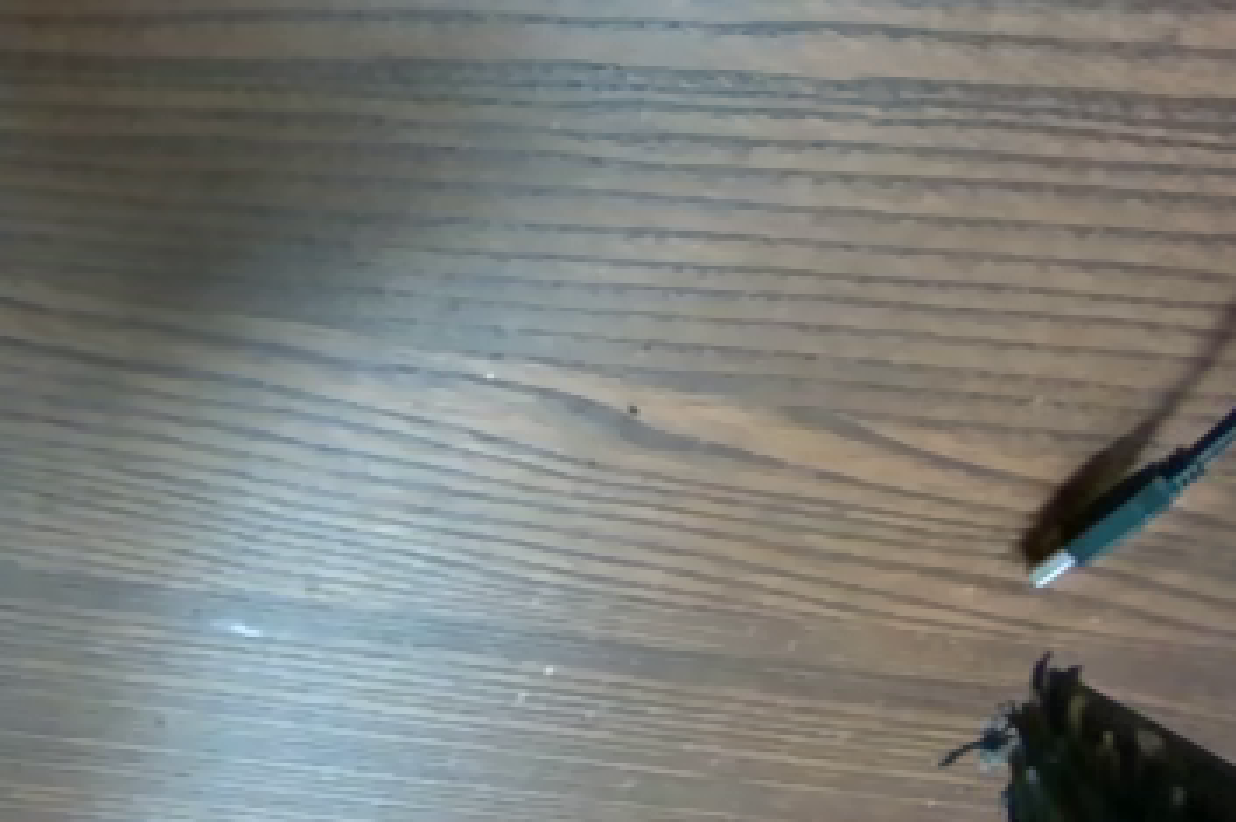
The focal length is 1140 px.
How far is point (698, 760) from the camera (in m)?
0.315
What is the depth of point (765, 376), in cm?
26.6
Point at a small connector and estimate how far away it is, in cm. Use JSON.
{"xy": [1136, 501], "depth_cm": 28.6}
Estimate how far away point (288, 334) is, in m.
0.250
